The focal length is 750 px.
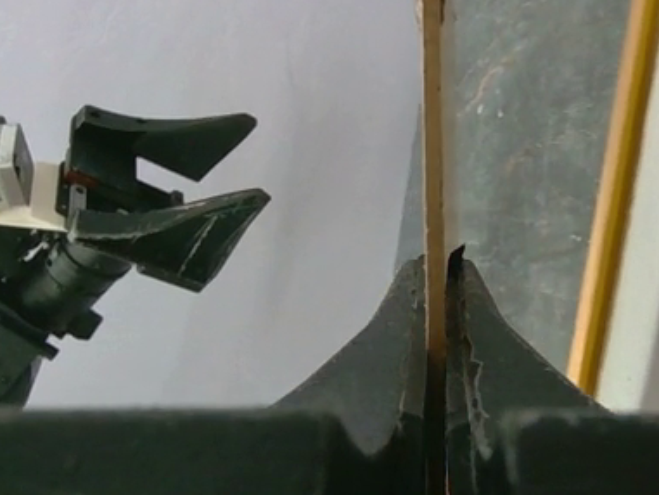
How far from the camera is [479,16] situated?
713mm

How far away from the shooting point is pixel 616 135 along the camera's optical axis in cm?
43.8

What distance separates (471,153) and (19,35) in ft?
1.67

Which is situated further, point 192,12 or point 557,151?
point 192,12

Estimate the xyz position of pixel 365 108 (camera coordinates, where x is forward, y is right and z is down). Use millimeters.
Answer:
(941, 48, -176)

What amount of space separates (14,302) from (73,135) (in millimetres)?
127

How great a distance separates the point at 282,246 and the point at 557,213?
0.47m

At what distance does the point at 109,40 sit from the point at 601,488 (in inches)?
35.79

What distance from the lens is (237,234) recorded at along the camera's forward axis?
0.53 metres

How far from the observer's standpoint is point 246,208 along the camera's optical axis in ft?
1.69

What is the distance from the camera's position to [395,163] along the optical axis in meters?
0.96

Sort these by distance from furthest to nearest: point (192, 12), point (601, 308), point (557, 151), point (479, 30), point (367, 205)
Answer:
point (367, 205) → point (192, 12) → point (479, 30) → point (557, 151) → point (601, 308)

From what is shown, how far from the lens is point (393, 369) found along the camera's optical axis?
0.09 meters

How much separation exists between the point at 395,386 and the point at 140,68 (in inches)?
33.67

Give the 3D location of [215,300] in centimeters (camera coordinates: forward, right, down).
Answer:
(95.1, -13.4, 6.3)

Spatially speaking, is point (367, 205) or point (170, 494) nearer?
point (170, 494)

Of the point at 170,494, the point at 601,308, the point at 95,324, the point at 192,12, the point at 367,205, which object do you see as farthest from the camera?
the point at 367,205

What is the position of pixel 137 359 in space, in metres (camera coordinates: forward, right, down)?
(0.946, -0.222, 0.130)

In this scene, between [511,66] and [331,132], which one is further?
[331,132]

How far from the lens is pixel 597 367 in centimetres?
46.0

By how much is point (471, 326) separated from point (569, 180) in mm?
448

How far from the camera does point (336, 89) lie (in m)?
0.93

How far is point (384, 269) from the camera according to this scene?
3.243 ft
